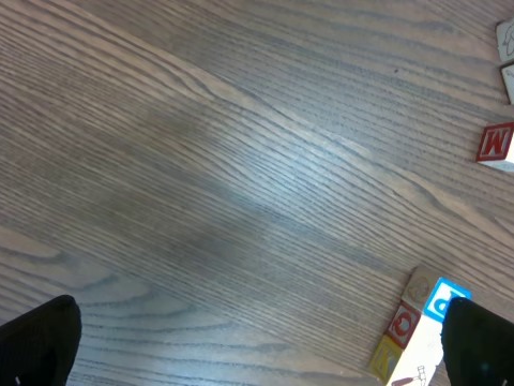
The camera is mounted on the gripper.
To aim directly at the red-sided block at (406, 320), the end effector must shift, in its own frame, down.
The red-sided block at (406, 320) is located 8.4 in from the end effector's fingertips.
